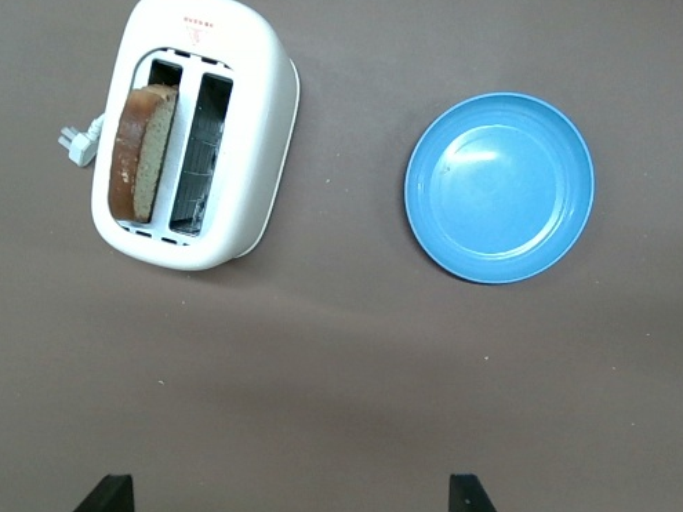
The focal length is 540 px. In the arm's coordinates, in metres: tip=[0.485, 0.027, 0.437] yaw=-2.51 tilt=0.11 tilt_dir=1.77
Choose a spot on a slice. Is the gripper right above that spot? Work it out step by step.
Slice: pixel (146, 119)
Where the gripper would land: (336, 264)
Gap right in the picture ~ -0.129 m
Gap up in the picture ~ 0.137 m
Picture right, in the arm's axes = (cos(yaw), sin(yaw)) = (cos(-2.51), sin(-2.51)) = (-0.807, -0.590)
Picture up, in the arm's axes = (-sin(yaw), cos(yaw)) = (0.590, -0.807)
Move = gap right * picture right + gap up * picture up = -0.129 * (-0.807, -0.590) + 0.137 * (0.590, -0.807) = (0.185, -0.034) m
Target = tip + move = (0.485, 0.027) + (0.185, -0.034) = (0.670, -0.007) m
Distance to move = sqrt(0.185**2 + (-0.034)**2) = 0.188 m
Lined up (within 0.02 m)? 0.188 >= 0.02, so no
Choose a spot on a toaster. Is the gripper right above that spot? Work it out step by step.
Toaster: pixel (195, 42)
Where the gripper would land: (336, 264)
Gap right in the picture ~ -0.103 m
Gap up in the picture ~ 0.200 m
Picture right, in the arm's axes = (cos(yaw), sin(yaw)) = (cos(-2.51), sin(-2.51)) = (-0.807, -0.590)
Picture up, in the arm's axes = (-sin(yaw), cos(yaw)) = (0.590, -0.807)
Move = gap right * picture right + gap up * picture up = -0.103 * (-0.807, -0.590) + 0.200 * (0.590, -0.807) = (0.201, -0.101) m
Target = tip + move = (0.485, 0.027) + (0.201, -0.101) = (0.686, -0.074) m
Distance to move = sqrt(0.201**2 + (-0.101)**2) = 0.225 m
Lined up (within 0.02 m)? 0.225 >= 0.02, so no
